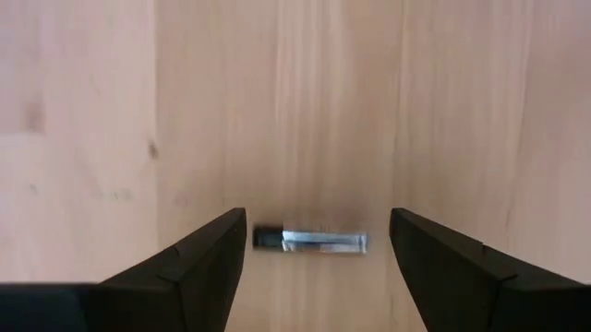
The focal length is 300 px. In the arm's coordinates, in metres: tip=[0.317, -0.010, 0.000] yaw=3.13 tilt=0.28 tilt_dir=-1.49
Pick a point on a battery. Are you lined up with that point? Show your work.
Battery: at (310, 241)
Going straight down, the gripper lands at: (324, 216)
Offset right in the picture ≈ -0.006 m
Offset up in the picture ≈ -0.010 m
Picture right, in the arm's axes = (cos(yaw), sin(yaw)) = (cos(3.13), sin(3.13)) = (-1.000, 0.012)
Picture up, in the arm's axes = (-sin(yaw), cos(yaw)) = (-0.012, -1.000)
Move = offset right · picture right + offset up · picture up = -0.006 · (-1.000, 0.012) + (-0.010) · (-0.012, -1.000) = (0.006, 0.010) m
Target = tip + move = (0.317, -0.010) + (0.006, 0.010) = (0.323, 0.000) m
Distance to move = √(0.006² + 0.010²) = 0.012 m
Lined up (within 0.02 m)? 0.012 < 0.02, so yes
